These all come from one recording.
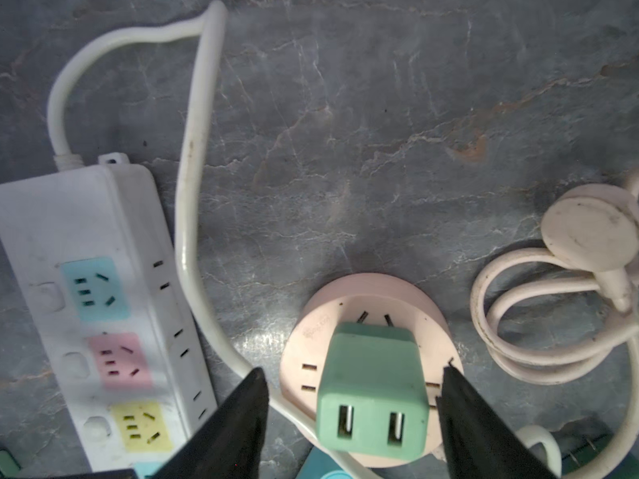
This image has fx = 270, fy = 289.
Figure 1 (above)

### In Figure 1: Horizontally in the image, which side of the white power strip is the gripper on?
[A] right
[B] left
[A] right

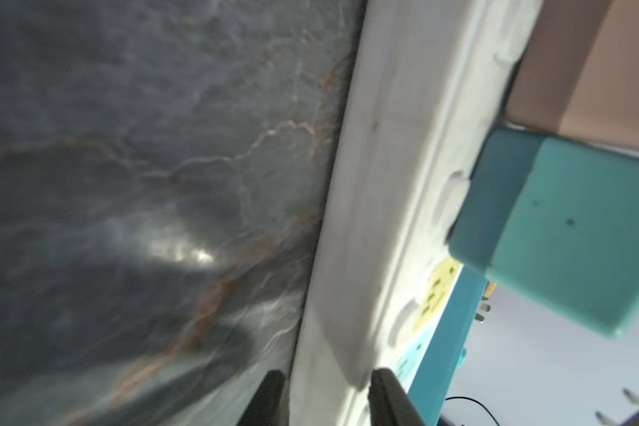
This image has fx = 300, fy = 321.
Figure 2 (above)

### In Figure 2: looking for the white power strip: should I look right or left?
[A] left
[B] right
[B] right

